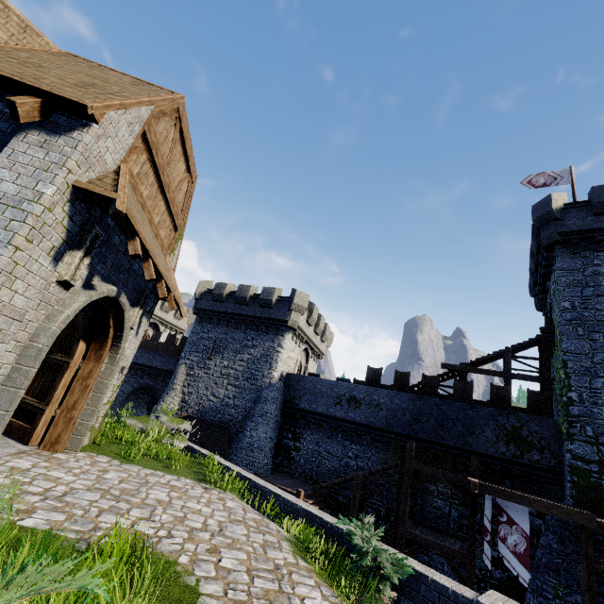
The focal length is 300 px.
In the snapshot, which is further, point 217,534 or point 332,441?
point 332,441

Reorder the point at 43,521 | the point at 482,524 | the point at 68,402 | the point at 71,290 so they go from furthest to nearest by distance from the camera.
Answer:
the point at 482,524 > the point at 68,402 > the point at 71,290 > the point at 43,521

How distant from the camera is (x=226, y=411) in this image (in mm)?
23906

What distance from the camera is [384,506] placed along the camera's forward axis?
18.7 m

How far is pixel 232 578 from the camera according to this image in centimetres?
410

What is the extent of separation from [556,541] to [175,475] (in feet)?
51.6

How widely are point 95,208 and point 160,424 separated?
35.4 ft

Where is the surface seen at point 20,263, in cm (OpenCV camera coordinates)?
(-420, -57, 450)

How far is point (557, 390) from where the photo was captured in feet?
53.6

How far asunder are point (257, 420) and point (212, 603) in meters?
19.8

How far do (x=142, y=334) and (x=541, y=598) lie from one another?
18.4 m

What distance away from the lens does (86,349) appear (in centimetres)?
833

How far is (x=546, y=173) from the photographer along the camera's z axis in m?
21.5

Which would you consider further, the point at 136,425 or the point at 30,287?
the point at 136,425

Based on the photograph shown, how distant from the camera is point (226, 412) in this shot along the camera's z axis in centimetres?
2388

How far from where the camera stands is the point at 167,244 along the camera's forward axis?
10172 mm

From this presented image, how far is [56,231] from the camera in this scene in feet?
16.4

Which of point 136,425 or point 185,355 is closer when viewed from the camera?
point 136,425

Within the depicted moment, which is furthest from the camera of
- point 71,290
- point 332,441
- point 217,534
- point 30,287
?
point 332,441

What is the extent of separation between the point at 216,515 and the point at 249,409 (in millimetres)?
17881

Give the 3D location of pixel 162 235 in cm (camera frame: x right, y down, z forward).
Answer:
(-441, -211, 958)

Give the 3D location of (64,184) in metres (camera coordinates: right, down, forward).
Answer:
(-3.83, -1.90, 4.88)

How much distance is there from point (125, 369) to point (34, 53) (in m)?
8.21
